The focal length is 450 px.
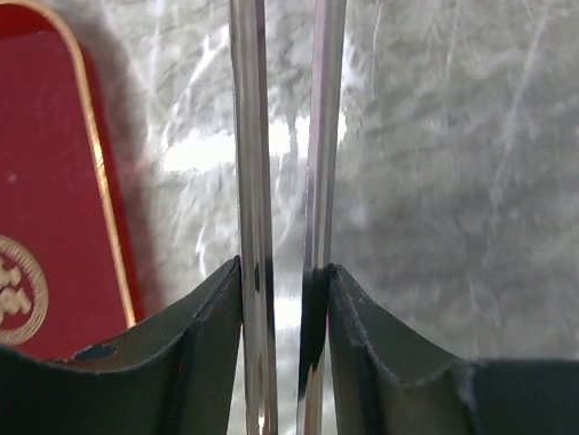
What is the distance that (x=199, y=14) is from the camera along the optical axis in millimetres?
182

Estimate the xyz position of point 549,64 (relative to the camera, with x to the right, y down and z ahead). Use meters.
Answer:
(0.095, -0.056, 0.159)

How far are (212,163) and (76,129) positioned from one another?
2.49 inches

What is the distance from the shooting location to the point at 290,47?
0.581ft

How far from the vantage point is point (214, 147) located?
0.190m

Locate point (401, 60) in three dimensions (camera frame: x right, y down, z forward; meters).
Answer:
(0.043, -0.060, 0.169)

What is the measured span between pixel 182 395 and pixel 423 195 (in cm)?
12.9

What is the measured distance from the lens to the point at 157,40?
18.7 centimetres

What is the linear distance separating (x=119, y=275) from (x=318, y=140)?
0.098 meters

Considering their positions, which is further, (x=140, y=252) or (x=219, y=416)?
(x=140, y=252)

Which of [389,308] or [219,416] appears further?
[389,308]

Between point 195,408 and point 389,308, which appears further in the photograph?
point 389,308

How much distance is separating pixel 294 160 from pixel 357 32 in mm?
55

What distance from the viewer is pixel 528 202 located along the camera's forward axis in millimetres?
169

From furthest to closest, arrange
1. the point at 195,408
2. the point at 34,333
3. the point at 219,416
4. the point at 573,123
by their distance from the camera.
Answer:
the point at 34,333 > the point at 573,123 > the point at 219,416 > the point at 195,408

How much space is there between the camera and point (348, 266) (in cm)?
18.8

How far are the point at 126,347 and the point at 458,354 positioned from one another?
0.490ft

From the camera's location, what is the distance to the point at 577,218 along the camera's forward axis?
166 millimetres

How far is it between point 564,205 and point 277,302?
12.2 centimetres

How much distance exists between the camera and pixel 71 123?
0.199 metres

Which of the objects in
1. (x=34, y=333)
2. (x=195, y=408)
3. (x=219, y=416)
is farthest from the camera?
(x=34, y=333)

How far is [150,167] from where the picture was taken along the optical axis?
19.8 cm

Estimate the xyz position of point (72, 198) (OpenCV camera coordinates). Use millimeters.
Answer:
(-98, -9, 205)
